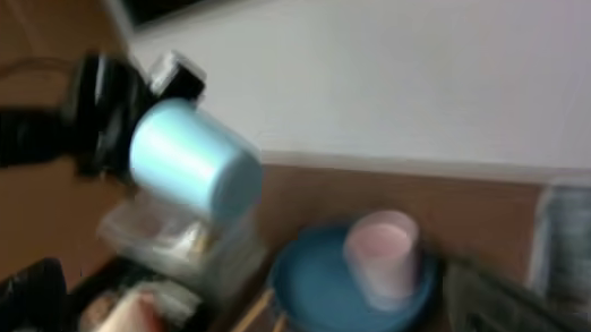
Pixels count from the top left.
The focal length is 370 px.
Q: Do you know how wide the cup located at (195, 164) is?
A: 71 mm
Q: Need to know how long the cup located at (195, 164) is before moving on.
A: 113 mm
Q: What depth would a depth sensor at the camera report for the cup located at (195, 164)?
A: 268 mm
